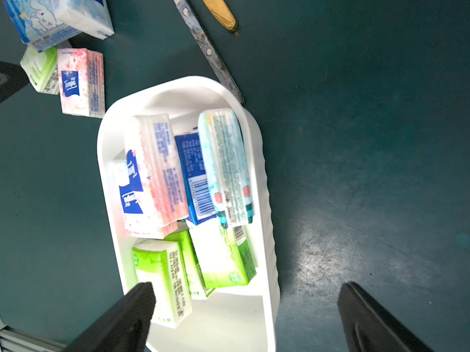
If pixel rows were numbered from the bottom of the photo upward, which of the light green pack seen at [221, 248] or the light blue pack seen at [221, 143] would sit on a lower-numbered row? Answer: The light green pack
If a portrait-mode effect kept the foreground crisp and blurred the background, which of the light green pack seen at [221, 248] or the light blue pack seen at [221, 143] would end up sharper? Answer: The light blue pack
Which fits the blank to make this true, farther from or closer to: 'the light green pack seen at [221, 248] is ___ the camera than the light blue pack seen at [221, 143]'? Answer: Farther from
